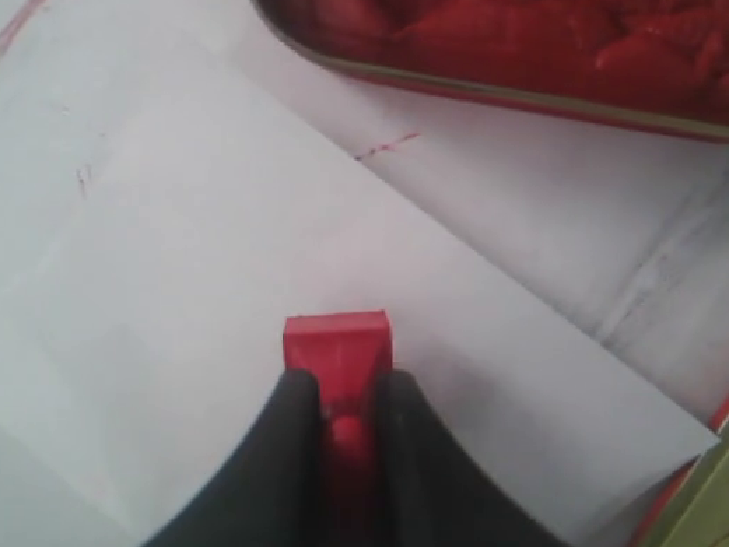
What's the depth to the red stamp at 337,346?

11.6 centimetres

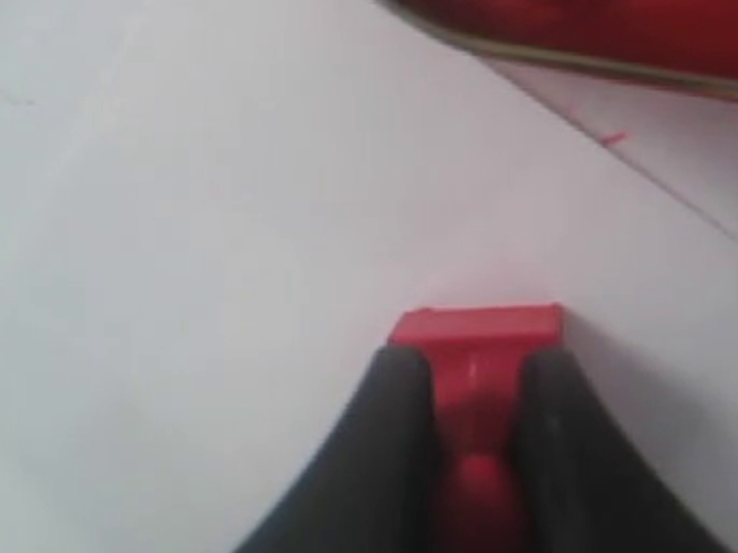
What's the depth to the white paper at 207,343?

13.5 centimetres

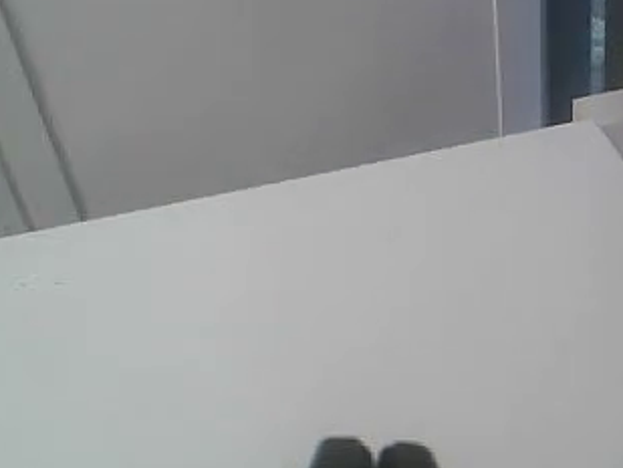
What's the depth to the point at 315,168?

101.9 centimetres

